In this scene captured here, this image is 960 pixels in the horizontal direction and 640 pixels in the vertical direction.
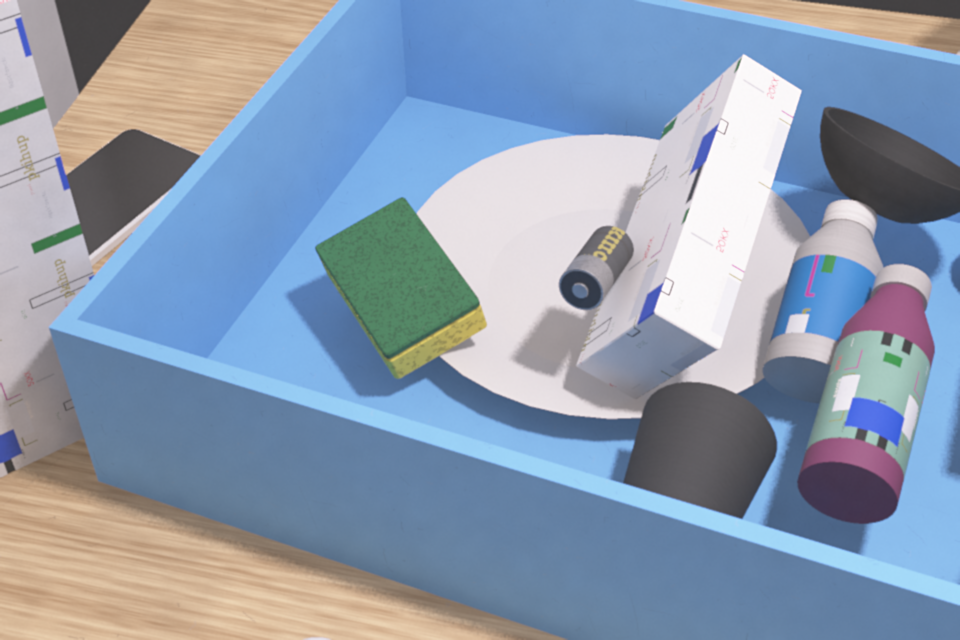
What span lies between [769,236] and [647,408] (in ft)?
0.669

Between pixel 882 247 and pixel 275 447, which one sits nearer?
pixel 275 447

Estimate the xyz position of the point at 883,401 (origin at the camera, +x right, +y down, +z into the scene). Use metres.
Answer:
(0.197, 0.040, 0.703)

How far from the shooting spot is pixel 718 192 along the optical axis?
0.769m

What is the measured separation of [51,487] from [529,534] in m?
0.289

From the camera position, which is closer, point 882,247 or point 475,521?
point 475,521

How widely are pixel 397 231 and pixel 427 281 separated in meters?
0.043

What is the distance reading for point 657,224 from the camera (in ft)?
2.613

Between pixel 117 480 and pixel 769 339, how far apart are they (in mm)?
380

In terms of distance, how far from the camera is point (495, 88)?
39.91 inches

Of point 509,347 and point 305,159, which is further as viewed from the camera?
point 305,159

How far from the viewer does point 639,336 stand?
75.0cm

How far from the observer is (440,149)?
1.005 meters

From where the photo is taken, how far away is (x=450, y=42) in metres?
1.002

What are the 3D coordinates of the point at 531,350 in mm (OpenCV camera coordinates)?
(31, 18, 856)

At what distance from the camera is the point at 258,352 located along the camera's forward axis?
0.865 m

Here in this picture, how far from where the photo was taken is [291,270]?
0.918 metres
